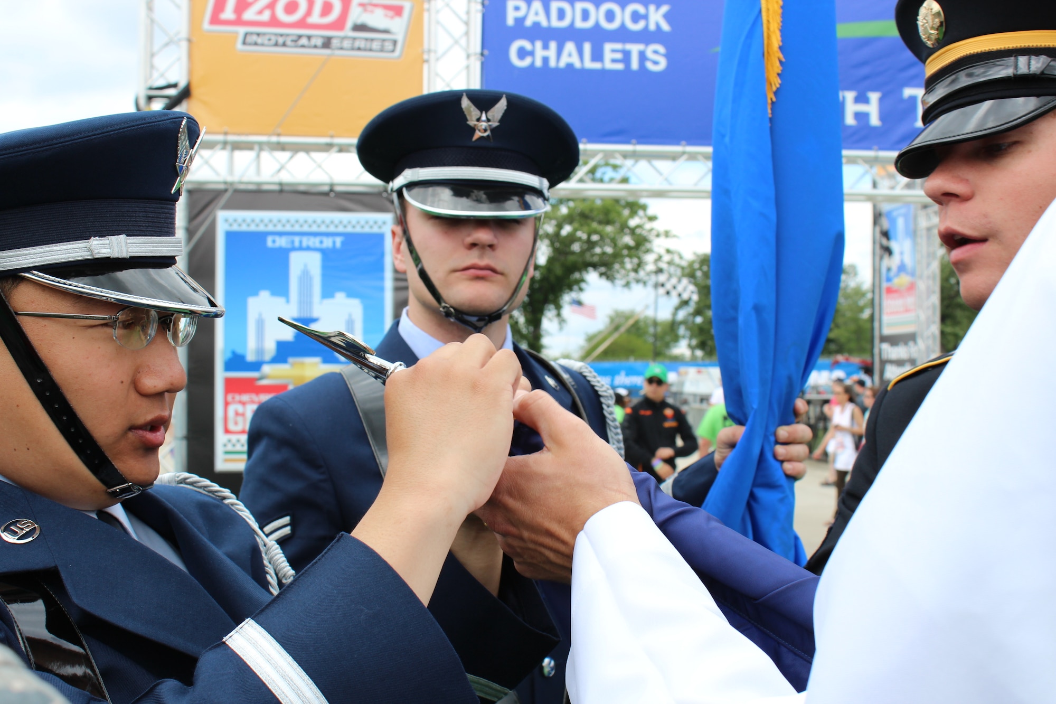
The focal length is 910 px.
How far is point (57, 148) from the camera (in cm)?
64.7
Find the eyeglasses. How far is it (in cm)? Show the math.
Pixel: (137, 325)
Edge pixels: (15, 314), (196, 329)
Size in pixels = √((196 - 15)² + (329 - 314)²) = 182 px
True size ≈ 13.6 cm
Depth = focal length · true size / size in pixels = 910 · 13.6 / 182 = 68.0 cm
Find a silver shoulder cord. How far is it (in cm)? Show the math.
Pixel: (266, 544)
Edge pixels: (172, 471), (292, 577)
Size in pixels = √((292 - 172)² + (577 - 471)²) = 160 px
True size ≈ 15.0 cm
Depth = focal length · true size / size in pixels = 910 · 15.0 / 160 = 85.3 cm
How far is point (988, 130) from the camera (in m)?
0.771
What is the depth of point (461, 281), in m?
1.027
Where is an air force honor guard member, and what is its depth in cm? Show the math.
Pixel: (456, 297)
Edge pixels: (388, 111), (562, 698)
Size in pixels = √((562 - 388)² + (698 - 111)²) = 612 px
True size ≈ 68.9 cm
Depth = focal length · true size / size in pixels = 910 · 68.9 / 612 = 102.4 cm
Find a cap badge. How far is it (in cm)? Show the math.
Pixel: (185, 157)
Edge pixels: (179, 194), (186, 119)
Size in pixels = √((186 - 179)² + (194 - 119)²) = 75 px
True size ≈ 6.1 cm
Depth = focal length · true size / size in pixels = 910 · 6.1 / 75 = 74.0 cm
